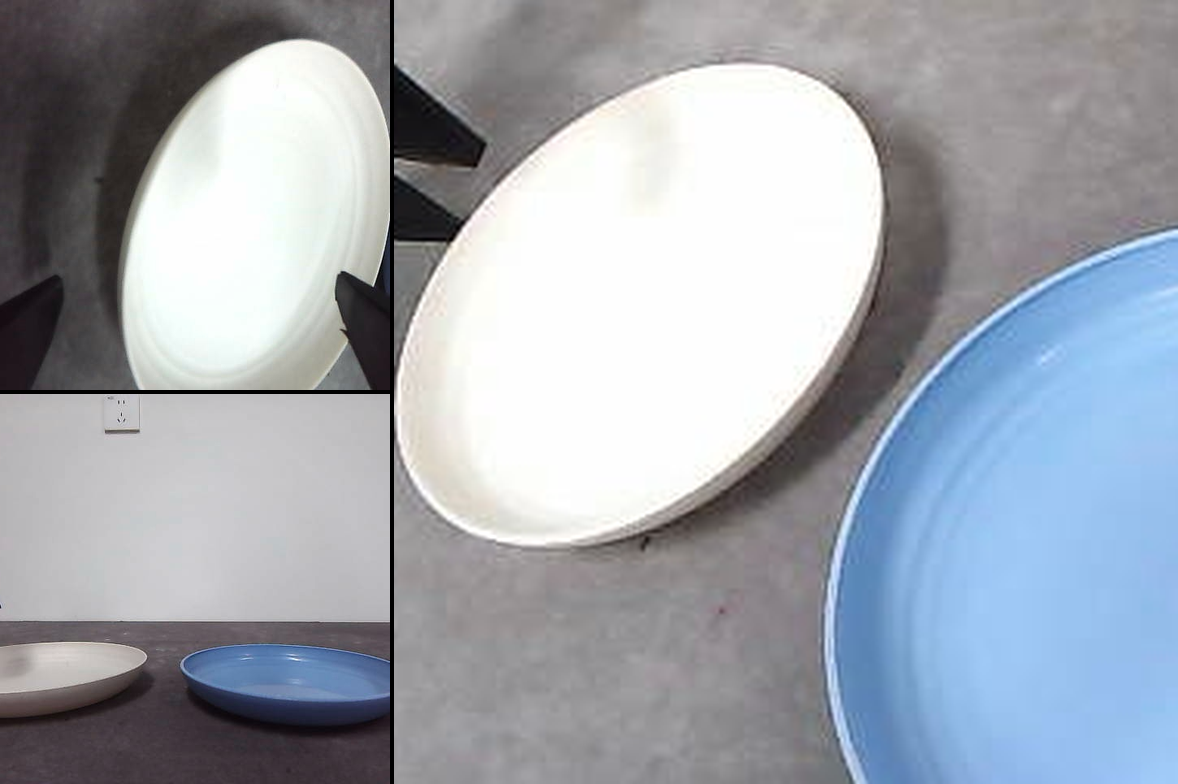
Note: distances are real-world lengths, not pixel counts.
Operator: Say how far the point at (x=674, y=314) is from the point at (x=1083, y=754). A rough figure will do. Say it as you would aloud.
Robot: twenty-two centimetres
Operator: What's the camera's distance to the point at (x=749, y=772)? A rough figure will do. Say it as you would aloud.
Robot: thirty-nine centimetres
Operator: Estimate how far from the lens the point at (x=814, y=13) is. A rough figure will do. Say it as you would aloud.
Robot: fifty-five centimetres
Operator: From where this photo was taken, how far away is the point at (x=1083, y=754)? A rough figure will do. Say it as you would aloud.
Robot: thirty-four centimetres
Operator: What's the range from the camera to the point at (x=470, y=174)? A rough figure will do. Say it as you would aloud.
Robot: sixty-two centimetres
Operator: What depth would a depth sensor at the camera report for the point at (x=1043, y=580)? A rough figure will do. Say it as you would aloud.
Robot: thirty-seven centimetres
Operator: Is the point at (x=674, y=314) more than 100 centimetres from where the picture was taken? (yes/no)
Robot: no
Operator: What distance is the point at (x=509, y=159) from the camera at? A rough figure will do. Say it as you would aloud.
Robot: sixty-one centimetres
